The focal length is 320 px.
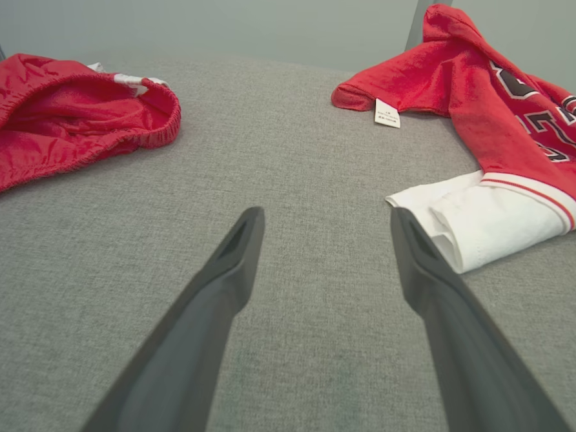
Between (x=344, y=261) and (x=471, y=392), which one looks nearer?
(x=471, y=392)

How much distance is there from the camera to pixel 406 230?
89mm

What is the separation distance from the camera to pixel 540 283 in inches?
7.06

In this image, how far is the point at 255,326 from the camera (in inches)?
6.43

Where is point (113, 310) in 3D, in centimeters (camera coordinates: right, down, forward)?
(-8.6, 4.7, 16.6)

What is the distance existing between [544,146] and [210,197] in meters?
0.28

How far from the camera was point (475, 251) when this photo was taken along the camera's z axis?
0.580ft

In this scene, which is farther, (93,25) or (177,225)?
(93,25)

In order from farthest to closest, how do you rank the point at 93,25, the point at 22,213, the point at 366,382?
the point at 93,25, the point at 22,213, the point at 366,382

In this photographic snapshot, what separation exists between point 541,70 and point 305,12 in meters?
0.56

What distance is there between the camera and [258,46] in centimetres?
69.6

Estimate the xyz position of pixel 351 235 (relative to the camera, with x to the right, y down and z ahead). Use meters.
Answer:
(0.041, 0.012, 0.199)

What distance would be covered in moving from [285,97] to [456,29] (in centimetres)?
17.9

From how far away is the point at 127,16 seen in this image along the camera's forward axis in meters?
0.69

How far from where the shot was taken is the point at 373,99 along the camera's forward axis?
0.993 feet

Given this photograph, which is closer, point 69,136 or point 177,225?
point 177,225

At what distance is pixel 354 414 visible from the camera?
5.61 inches

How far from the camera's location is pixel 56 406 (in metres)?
0.14

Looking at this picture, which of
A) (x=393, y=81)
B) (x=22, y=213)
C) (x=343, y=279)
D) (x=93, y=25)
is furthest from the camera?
(x=93, y=25)

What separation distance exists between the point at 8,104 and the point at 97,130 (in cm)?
5.5

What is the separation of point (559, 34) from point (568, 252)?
2.301 feet

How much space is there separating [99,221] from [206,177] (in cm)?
7.0

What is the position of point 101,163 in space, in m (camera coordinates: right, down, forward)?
(-0.132, -0.038, 0.233)
